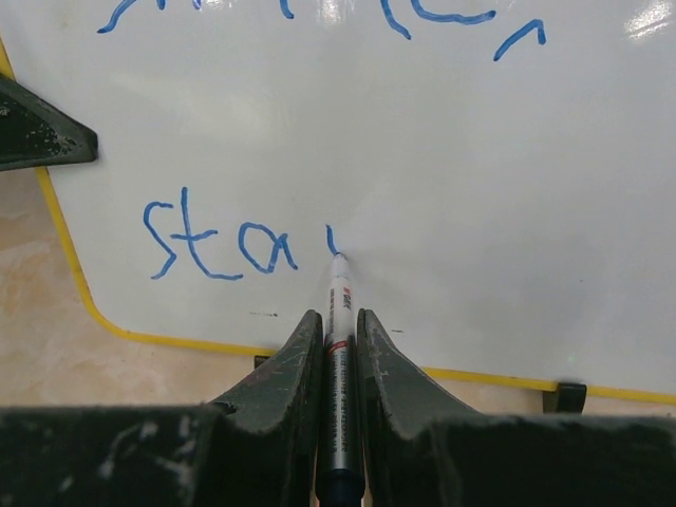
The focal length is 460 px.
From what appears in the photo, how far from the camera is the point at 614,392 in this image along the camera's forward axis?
226 millimetres

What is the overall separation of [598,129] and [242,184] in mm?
149

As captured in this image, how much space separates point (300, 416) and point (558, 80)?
0.504 feet

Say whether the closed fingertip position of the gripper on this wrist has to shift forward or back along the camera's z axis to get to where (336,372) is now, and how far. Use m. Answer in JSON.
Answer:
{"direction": "back", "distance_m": 0.038}

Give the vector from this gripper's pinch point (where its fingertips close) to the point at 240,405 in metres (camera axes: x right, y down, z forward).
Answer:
(-0.018, 0.003, -0.075)

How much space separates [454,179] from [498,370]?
4.23 inches

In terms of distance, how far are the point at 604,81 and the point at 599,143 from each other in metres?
0.023

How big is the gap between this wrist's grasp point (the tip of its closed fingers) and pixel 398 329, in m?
0.090

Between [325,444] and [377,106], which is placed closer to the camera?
[325,444]

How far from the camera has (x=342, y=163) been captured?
19.5cm

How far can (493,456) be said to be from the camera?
3.2 cm

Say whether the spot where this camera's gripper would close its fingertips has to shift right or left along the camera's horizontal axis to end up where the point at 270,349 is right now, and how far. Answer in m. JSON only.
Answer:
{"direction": "left", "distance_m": 0.039}

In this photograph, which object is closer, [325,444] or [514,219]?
[325,444]

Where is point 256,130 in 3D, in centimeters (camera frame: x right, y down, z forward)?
(-3.4, -5.2, 19.5)

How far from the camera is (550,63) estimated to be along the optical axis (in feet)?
0.527

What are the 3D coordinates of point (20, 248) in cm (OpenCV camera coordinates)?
(-21.9, -0.3, 32.0)

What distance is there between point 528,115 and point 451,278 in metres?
0.079

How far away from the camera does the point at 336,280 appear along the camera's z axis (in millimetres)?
183

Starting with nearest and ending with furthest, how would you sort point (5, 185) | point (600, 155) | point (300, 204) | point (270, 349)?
1. point (600, 155)
2. point (300, 204)
3. point (270, 349)
4. point (5, 185)

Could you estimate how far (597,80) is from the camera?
0.160 meters

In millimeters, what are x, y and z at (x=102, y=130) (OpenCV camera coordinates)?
(-105, -55, 208)

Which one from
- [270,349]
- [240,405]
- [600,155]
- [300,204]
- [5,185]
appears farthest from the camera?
[5,185]

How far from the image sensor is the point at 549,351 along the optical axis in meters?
0.221

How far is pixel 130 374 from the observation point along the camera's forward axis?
279mm

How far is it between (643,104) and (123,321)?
27.4cm

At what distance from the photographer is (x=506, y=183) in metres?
0.185

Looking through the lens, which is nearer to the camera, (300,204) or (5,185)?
(300,204)
